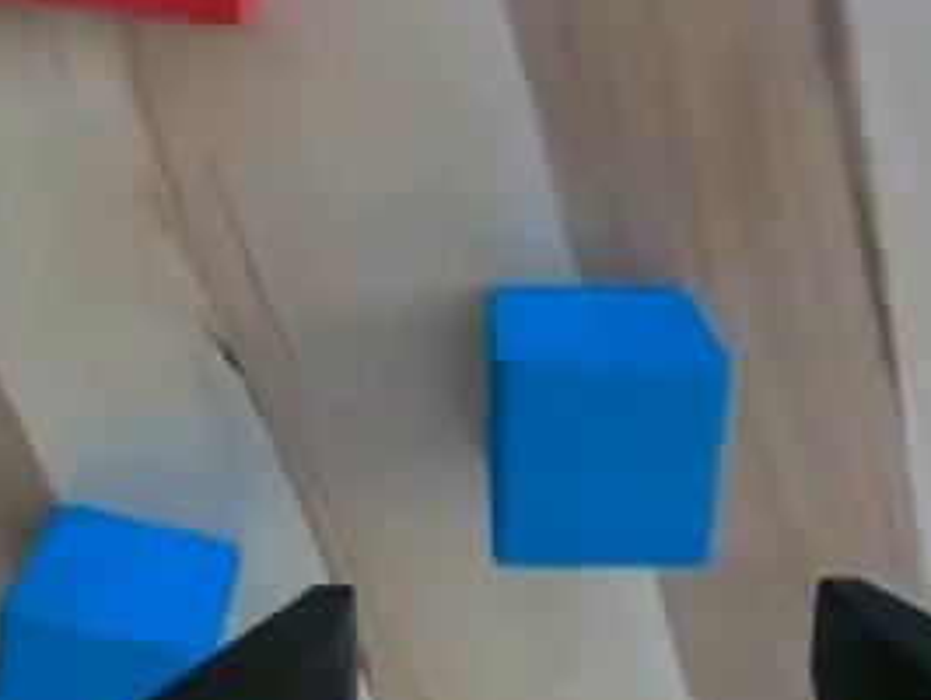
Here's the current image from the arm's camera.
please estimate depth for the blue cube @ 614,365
Approx. 0.144 m.
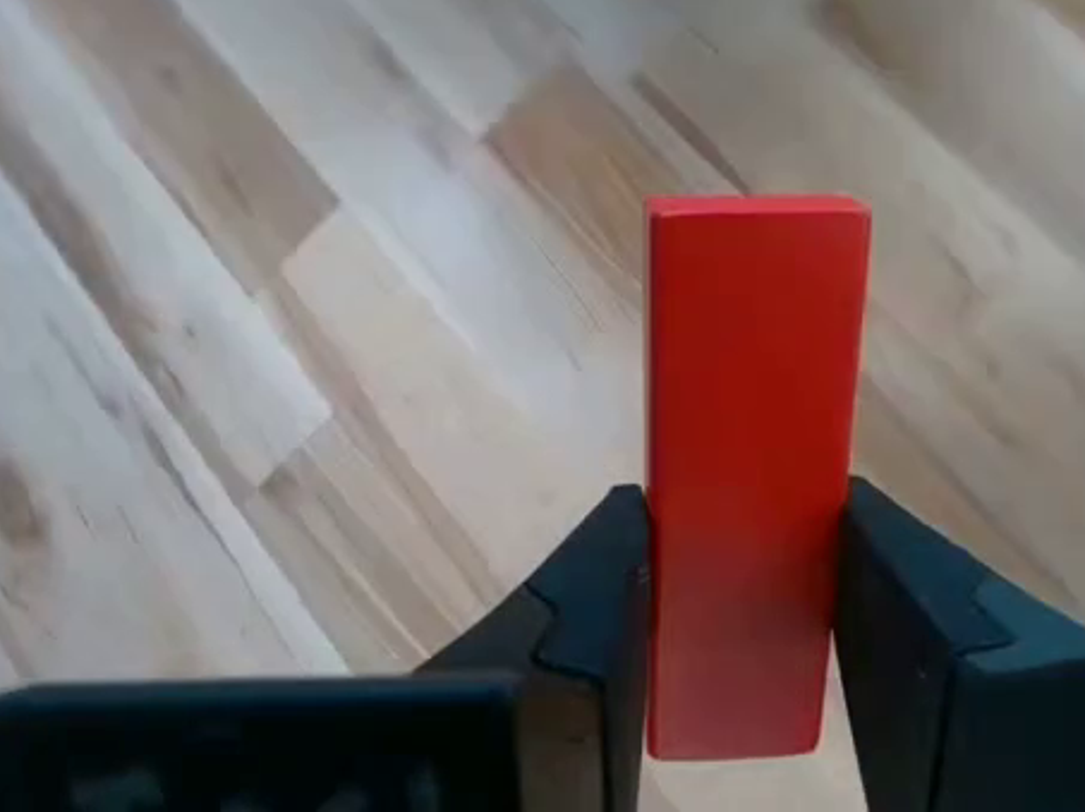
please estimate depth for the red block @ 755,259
Approx. 0.086 m.
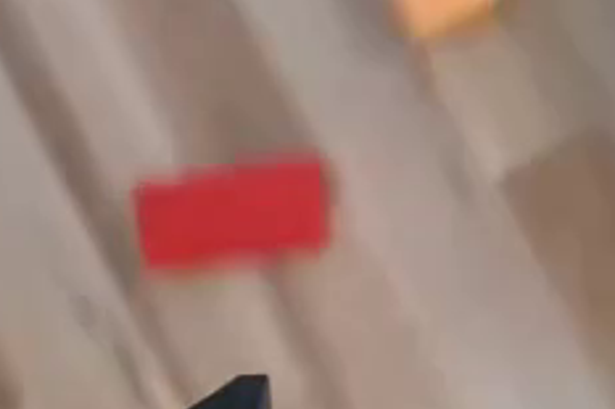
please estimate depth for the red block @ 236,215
Approx. 0.288 m.
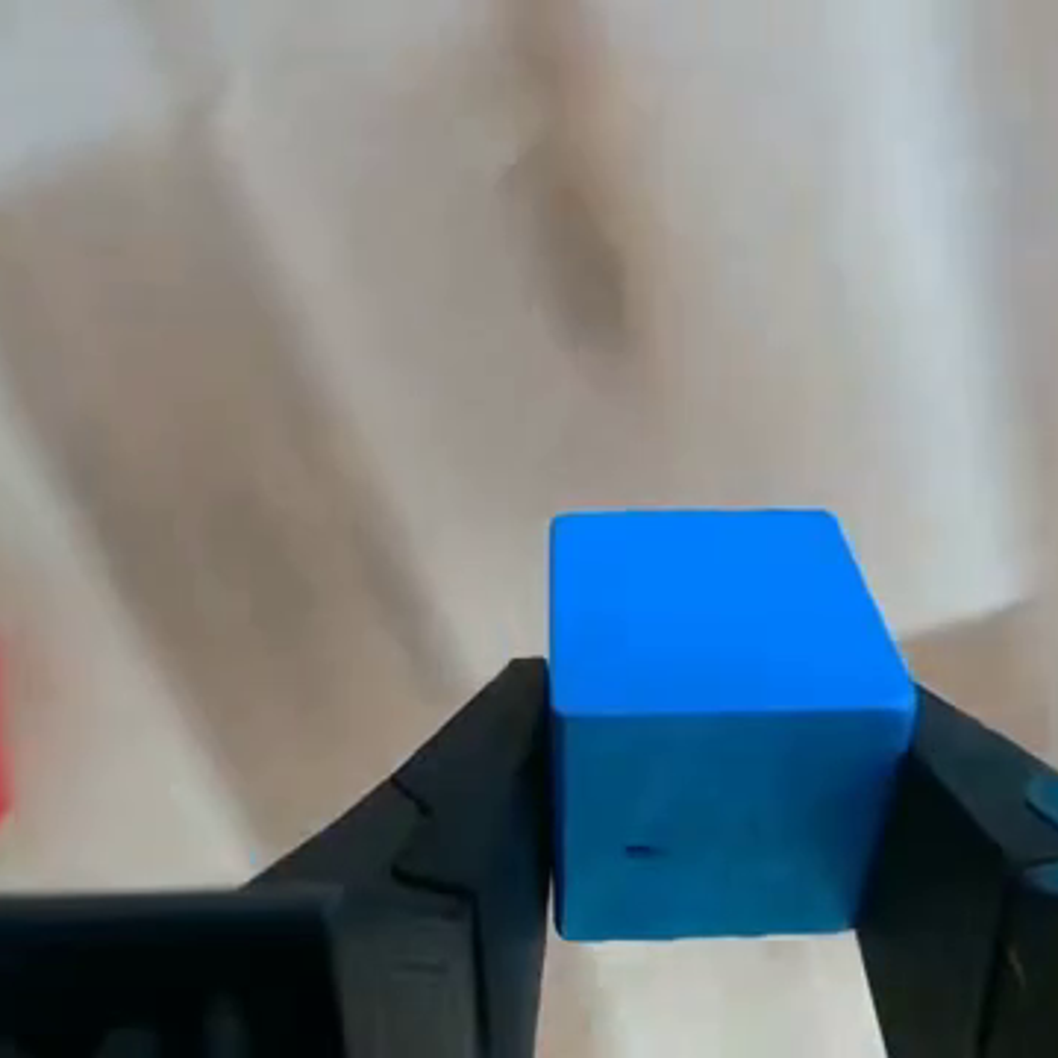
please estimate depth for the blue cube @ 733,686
Approx. 0.079 m.
